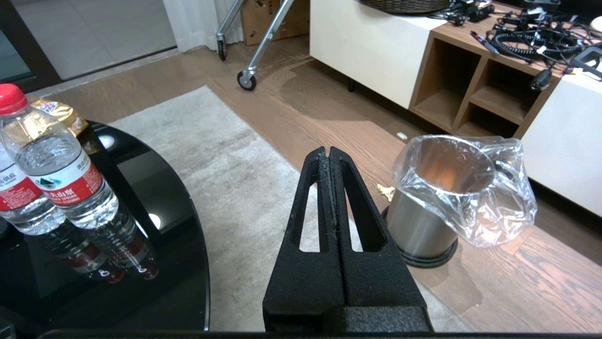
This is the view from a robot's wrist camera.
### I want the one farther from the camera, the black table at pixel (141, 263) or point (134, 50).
Point (134, 50) is further away.

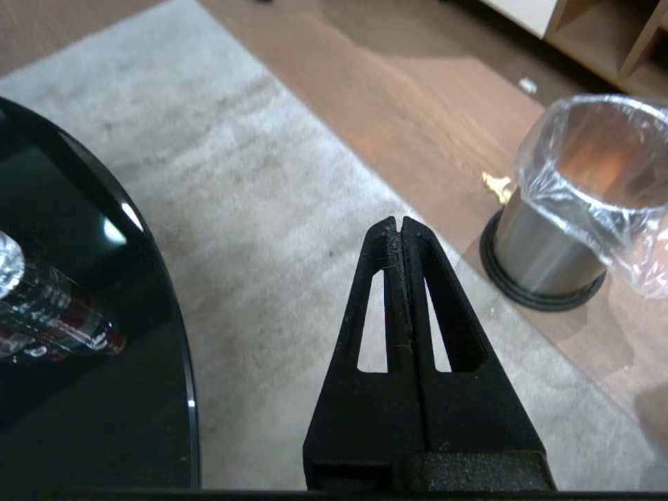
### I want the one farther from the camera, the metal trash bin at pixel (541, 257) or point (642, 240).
The metal trash bin at pixel (541, 257) is further away.

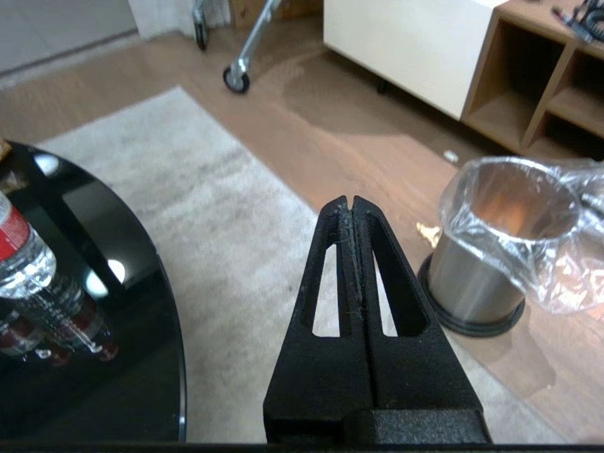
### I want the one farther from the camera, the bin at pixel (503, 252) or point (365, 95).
Point (365, 95) is further away.

